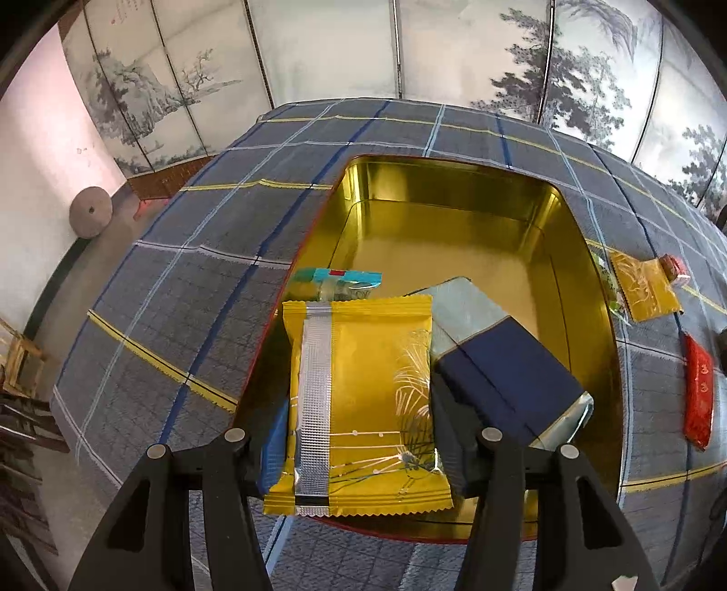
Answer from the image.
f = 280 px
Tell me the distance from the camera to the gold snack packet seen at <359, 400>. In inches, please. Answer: Approximately 3.9 inches.
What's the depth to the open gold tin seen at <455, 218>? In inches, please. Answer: Approximately 8.7 inches.
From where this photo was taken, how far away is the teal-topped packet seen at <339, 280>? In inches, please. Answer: Approximately 6.6 inches.
